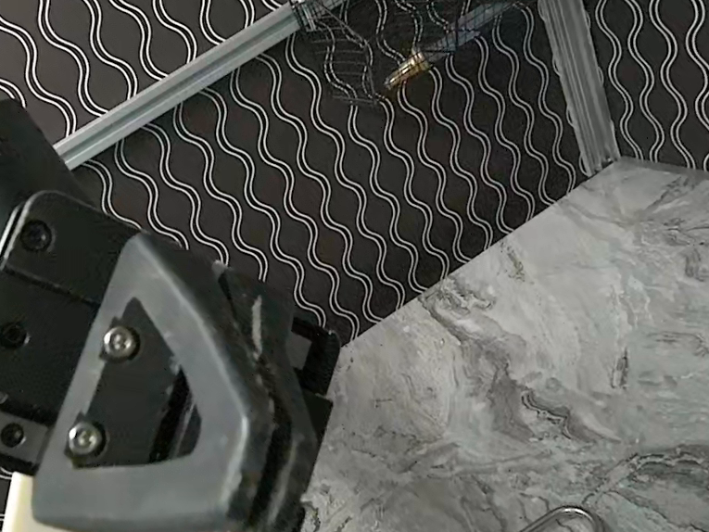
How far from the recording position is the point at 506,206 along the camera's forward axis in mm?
999

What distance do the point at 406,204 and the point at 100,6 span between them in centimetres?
47.7

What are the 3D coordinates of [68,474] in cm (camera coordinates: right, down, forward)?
(-6.1, 4.1, 12.4)

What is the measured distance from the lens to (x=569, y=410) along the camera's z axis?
634 mm

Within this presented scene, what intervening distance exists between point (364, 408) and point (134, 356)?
625mm

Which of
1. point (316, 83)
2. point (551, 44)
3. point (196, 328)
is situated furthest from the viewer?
point (551, 44)

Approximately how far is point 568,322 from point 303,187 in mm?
358

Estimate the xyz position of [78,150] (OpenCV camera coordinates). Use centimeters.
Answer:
(-31.7, -12.3, 66.8)

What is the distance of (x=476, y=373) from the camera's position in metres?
0.72

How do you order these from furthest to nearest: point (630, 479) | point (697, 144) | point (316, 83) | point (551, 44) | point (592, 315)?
1. point (551, 44)
2. point (697, 144)
3. point (316, 83)
4. point (592, 315)
5. point (630, 479)

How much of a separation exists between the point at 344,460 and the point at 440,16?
0.56m

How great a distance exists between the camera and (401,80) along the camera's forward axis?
2.337ft

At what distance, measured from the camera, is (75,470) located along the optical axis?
4.85 inches

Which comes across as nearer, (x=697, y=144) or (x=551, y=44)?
(x=697, y=144)

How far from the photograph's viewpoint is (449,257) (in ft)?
3.20

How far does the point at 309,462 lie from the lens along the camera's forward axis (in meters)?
0.09

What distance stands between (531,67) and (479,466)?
577 millimetres

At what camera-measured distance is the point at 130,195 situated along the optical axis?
28.87 inches

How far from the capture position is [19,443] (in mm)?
147

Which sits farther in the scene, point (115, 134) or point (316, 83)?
point (316, 83)

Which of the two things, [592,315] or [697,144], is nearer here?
[592,315]

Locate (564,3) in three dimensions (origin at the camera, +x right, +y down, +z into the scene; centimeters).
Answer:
(28.5, -34.6, 92.0)
